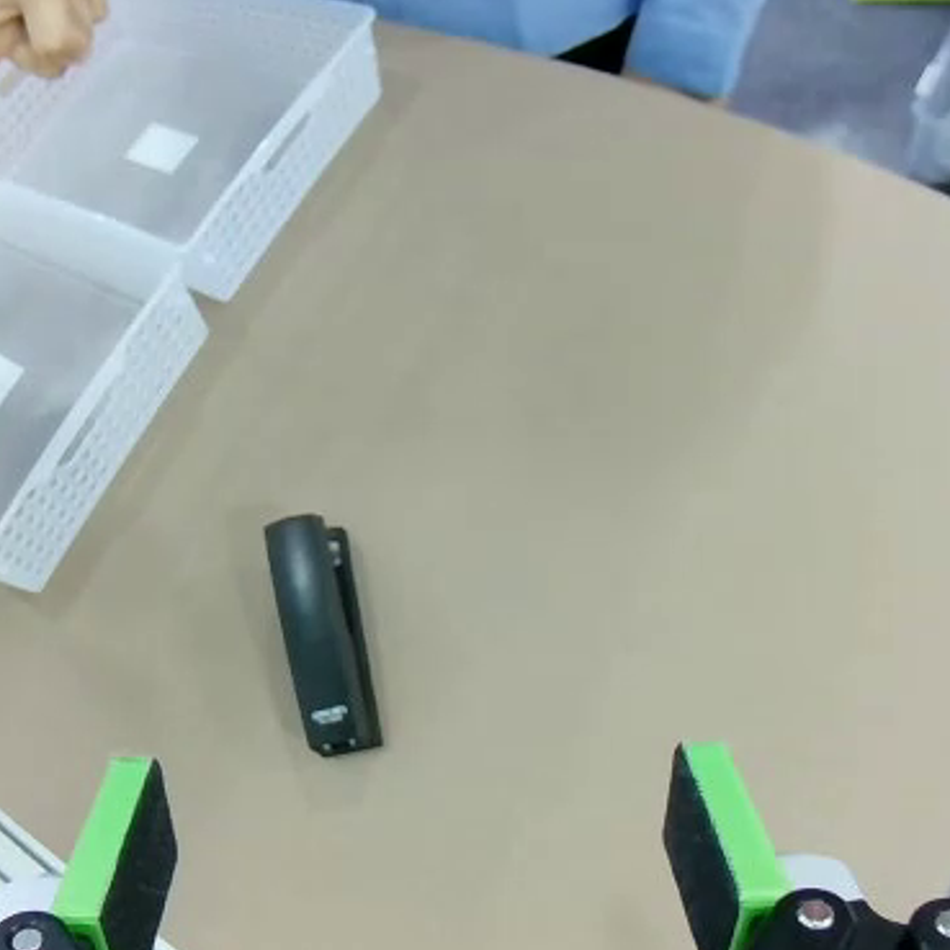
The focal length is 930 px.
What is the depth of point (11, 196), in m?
0.558
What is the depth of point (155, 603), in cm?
51.2
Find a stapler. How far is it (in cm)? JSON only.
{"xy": [320, 637], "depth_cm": 43.9}
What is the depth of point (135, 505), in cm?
53.7
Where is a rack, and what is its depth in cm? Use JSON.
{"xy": [70, 426], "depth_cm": 47.7}
